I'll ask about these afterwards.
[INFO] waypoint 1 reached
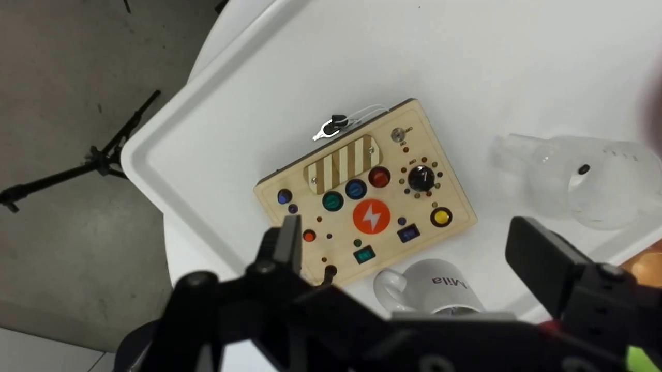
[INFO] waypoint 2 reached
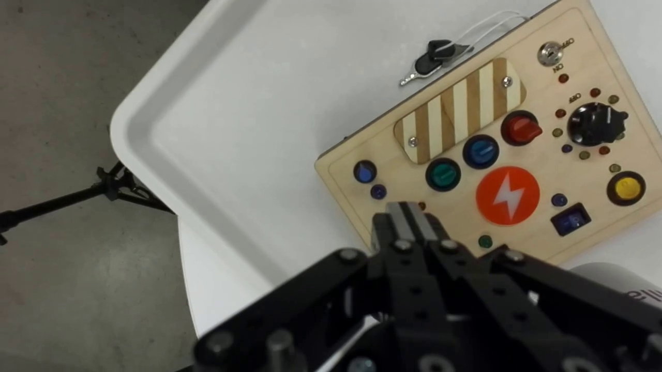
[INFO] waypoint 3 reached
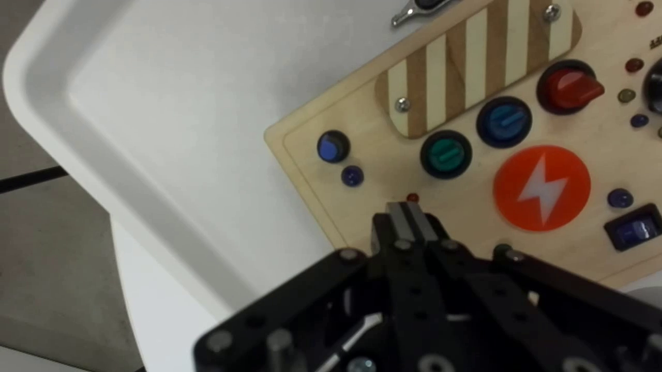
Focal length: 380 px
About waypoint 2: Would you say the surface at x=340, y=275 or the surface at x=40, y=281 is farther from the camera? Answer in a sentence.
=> The surface at x=40, y=281 lies farther out.
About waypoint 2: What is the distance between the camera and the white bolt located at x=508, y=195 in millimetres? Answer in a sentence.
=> I'd estimate 247 mm.
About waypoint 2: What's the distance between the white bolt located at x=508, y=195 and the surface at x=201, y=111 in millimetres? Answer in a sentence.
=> My estimate is 229 mm.
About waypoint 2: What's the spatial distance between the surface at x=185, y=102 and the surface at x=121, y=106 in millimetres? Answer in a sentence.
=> The distance is about 43 mm.
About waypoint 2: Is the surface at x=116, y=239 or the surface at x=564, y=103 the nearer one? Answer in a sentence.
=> The surface at x=564, y=103 sits closer.
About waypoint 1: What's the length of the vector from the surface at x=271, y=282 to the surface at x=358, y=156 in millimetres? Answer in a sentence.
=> My estimate is 285 mm.
